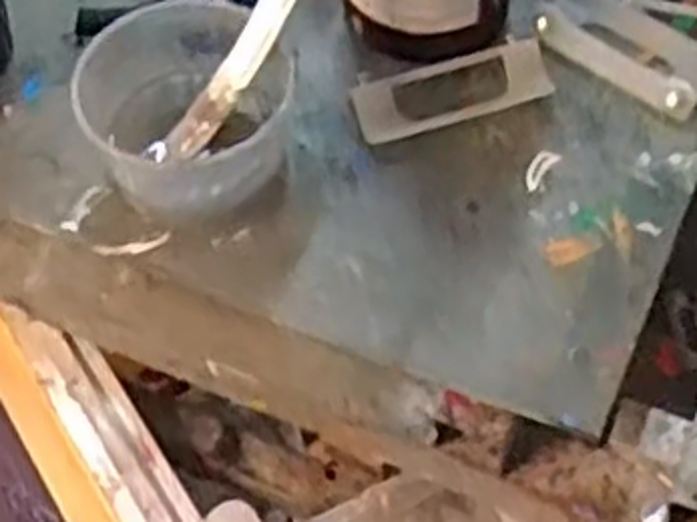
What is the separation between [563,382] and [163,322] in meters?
0.225

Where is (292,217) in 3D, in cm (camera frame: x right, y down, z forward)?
(-3.1, -2.4, 70.1)

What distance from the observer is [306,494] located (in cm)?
73.9

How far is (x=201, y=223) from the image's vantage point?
673 millimetres

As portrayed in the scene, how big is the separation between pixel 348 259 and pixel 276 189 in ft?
0.200

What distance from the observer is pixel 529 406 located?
635mm

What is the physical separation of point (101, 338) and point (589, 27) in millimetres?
343

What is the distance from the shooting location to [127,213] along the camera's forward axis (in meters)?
0.687

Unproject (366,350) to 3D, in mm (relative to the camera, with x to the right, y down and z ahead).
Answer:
(10, 47, 660)

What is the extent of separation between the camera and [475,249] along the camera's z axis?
68.4 cm

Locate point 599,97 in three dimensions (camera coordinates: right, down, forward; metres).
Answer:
(0.147, -0.096, 0.727)

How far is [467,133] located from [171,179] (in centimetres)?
17.3

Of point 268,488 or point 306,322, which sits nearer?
point 306,322

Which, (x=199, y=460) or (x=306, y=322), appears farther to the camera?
(x=199, y=460)

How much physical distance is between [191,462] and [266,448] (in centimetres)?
4.7

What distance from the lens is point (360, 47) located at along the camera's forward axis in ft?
2.405

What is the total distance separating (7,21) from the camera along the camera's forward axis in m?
0.749

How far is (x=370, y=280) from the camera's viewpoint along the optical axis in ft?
2.226

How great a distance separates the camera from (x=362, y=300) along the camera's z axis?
67.3cm

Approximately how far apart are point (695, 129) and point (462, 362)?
0.647 feet

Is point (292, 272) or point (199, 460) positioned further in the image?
point (199, 460)
